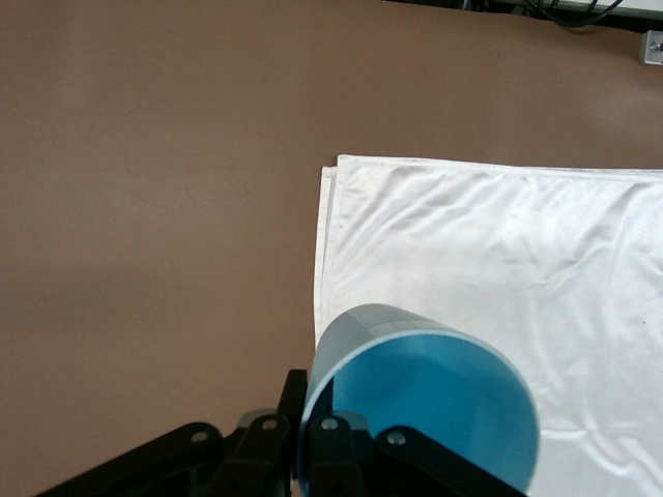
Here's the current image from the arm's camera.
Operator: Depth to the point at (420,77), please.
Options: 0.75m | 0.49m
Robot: 0.49m
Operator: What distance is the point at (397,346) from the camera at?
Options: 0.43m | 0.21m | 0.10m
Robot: 0.21m
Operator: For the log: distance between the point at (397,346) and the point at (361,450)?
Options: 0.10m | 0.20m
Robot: 0.10m
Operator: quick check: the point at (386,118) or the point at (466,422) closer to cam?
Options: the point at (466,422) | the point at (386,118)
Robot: the point at (466,422)
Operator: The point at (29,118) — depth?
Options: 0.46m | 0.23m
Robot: 0.46m
